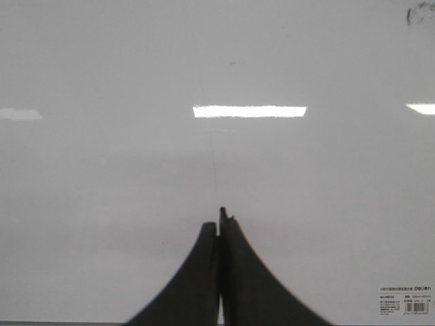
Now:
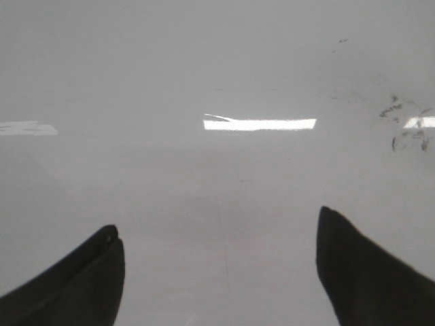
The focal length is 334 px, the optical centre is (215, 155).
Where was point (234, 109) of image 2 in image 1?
out of view
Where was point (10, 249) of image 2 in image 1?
out of view
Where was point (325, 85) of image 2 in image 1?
out of view
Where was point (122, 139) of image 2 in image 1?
[88, 11]
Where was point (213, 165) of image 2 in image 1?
[197, 43]
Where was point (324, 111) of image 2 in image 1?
out of view
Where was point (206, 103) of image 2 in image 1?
out of view
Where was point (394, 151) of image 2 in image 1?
[409, 24]
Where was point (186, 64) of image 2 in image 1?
out of view
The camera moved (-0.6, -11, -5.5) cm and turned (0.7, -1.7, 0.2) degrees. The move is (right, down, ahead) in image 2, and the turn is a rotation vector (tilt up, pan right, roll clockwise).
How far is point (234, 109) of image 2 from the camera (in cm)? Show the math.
Match in image 1: out of view, so can't triangulate
Depth by eye: about 36.3 cm
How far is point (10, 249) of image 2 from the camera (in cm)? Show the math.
Match in image 1: out of view, so can't triangulate
Depth by eye: about 38.3 cm
